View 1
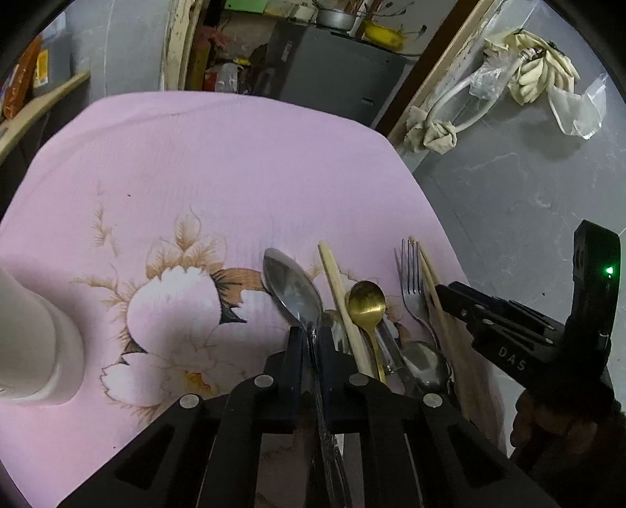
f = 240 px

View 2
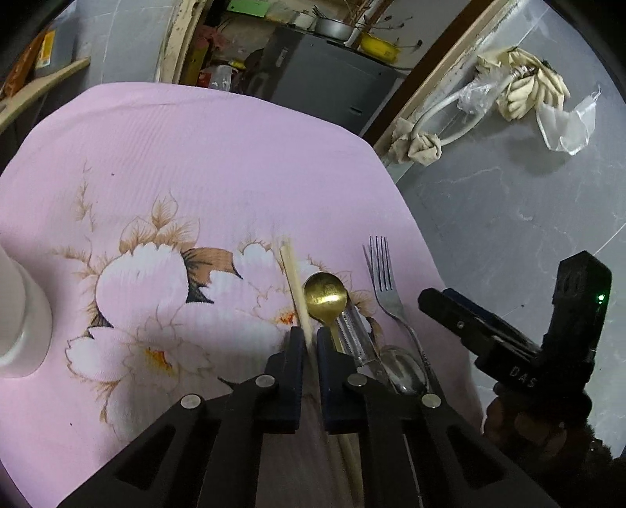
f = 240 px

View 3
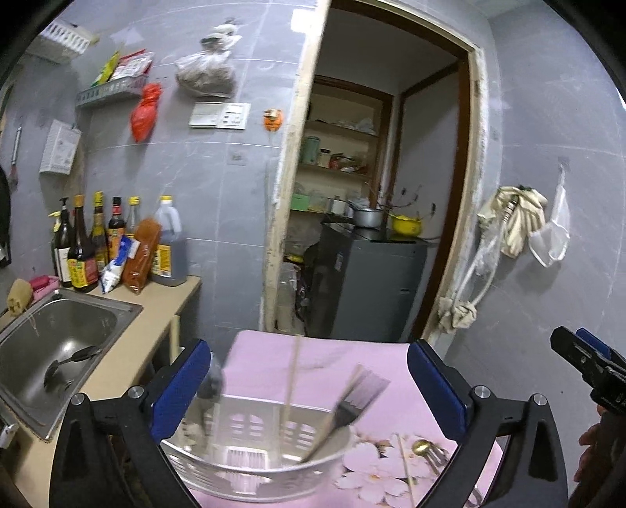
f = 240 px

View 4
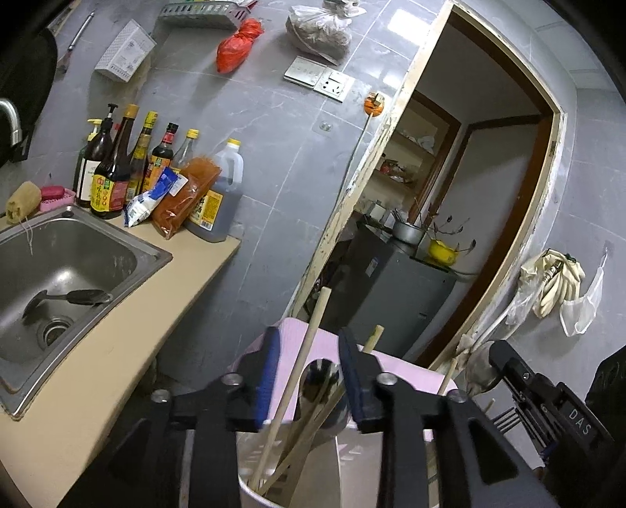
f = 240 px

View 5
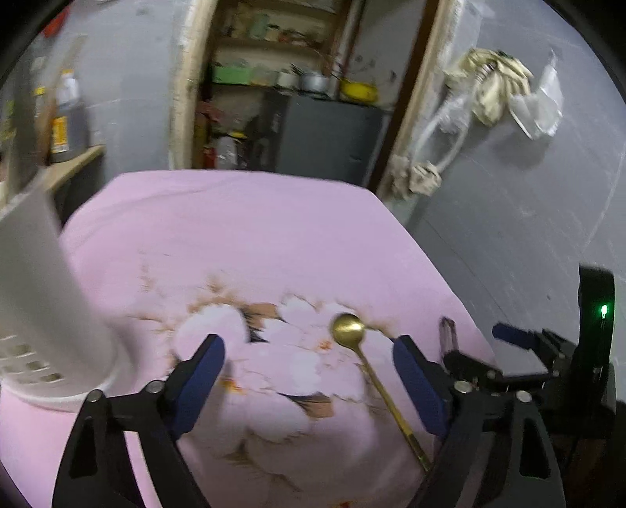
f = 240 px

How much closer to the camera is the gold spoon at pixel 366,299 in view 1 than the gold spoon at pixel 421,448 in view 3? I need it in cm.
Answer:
12.6 cm
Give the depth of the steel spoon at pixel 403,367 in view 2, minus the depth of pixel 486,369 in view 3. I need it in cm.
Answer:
-55.7 cm
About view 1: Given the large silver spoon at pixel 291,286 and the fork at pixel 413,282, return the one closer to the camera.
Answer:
the large silver spoon
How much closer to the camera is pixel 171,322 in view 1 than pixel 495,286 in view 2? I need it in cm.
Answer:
40.3 cm
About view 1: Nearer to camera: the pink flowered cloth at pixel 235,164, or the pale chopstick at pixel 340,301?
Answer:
the pale chopstick
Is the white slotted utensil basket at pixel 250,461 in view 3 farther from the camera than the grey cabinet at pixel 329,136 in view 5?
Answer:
no
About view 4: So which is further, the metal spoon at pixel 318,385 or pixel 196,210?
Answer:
pixel 196,210
